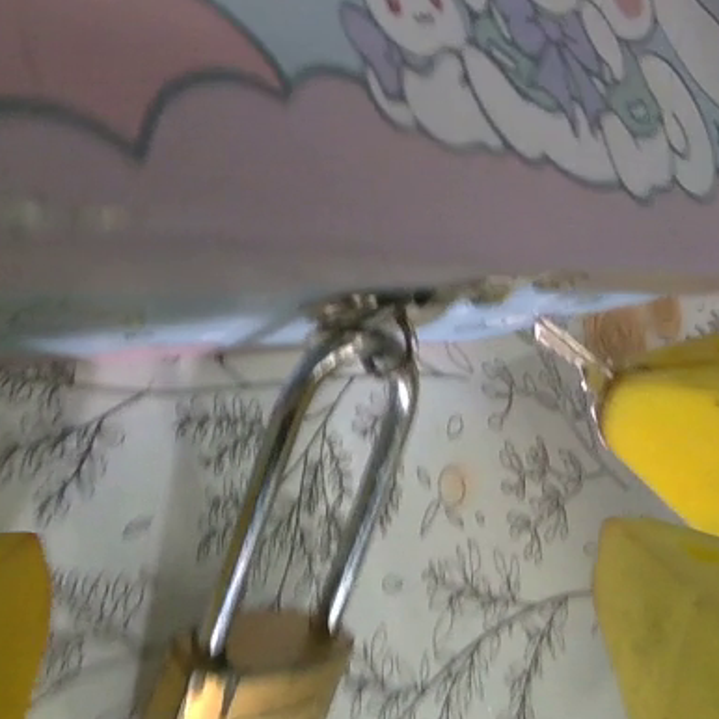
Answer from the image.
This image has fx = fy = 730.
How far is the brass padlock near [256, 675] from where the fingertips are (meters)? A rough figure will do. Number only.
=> 0.02
